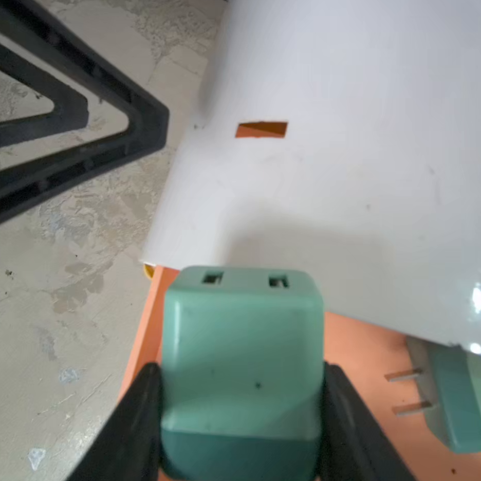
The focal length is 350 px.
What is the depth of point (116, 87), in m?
0.116
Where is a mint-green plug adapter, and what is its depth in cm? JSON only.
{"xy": [242, 315], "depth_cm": 8.2}
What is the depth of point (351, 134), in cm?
12.4
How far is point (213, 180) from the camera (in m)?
0.139
